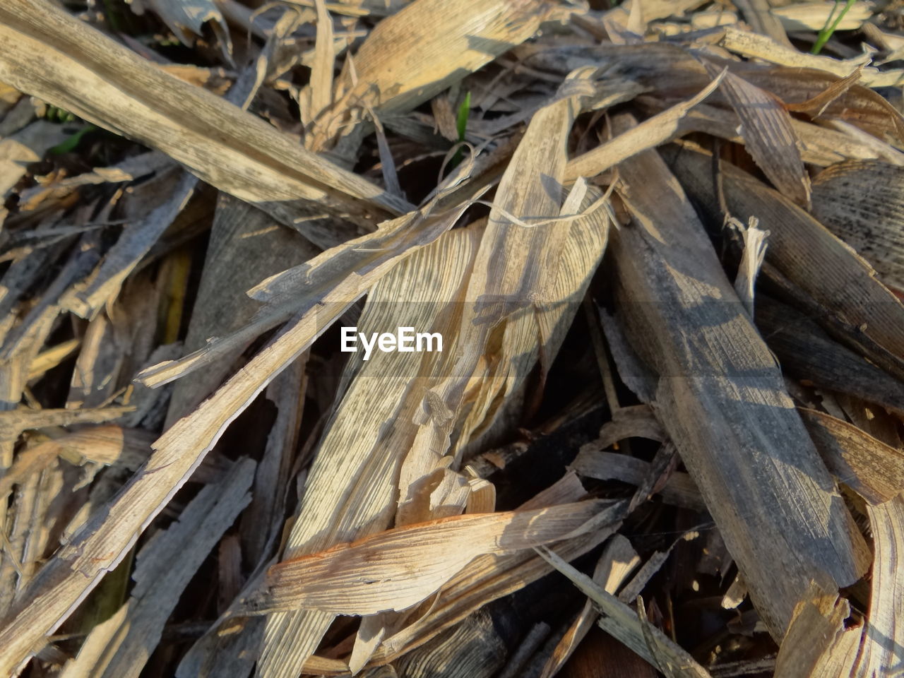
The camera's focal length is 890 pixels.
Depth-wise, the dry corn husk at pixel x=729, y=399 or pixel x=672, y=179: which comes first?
The dry corn husk at pixel x=729, y=399
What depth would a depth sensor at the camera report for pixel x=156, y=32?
Approx. 364 millimeters
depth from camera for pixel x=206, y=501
Approx. 307 millimeters
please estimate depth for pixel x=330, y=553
Approx. 262 millimeters
